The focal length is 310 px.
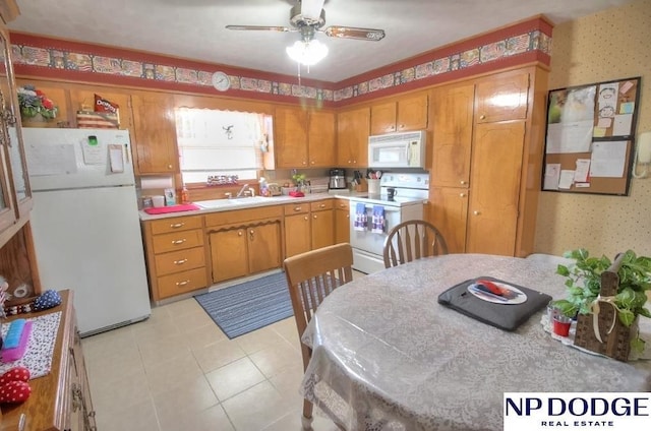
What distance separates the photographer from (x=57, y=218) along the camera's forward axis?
220 cm

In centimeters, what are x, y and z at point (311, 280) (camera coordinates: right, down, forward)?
(-6, 30, 145)

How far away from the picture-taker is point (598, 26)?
2342 millimetres

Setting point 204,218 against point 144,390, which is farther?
point 204,218

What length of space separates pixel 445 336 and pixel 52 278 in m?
2.67

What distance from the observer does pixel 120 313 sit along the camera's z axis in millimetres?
2541

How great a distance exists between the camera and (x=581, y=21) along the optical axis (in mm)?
2418

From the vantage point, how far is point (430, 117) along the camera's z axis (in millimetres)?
3252

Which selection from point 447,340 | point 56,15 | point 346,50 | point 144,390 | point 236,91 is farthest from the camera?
point 236,91

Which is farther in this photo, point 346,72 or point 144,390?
point 346,72

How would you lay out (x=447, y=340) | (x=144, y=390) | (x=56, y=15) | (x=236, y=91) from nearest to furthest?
(x=447, y=340) < (x=144, y=390) < (x=56, y=15) < (x=236, y=91)

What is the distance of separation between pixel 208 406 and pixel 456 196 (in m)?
2.73

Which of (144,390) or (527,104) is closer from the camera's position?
(144,390)

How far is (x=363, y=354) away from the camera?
94 cm

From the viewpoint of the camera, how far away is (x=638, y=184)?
89.4 inches

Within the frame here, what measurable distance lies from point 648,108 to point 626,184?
0.54m

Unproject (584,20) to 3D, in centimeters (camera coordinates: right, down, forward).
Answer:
(201, -151, 240)

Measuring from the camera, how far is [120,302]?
253 centimetres

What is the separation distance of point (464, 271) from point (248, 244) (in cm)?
246

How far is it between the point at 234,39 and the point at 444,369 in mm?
2957

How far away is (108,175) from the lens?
236 centimetres

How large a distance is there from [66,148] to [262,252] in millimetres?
2010

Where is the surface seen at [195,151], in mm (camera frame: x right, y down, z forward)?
(-1516, -743, 3613)
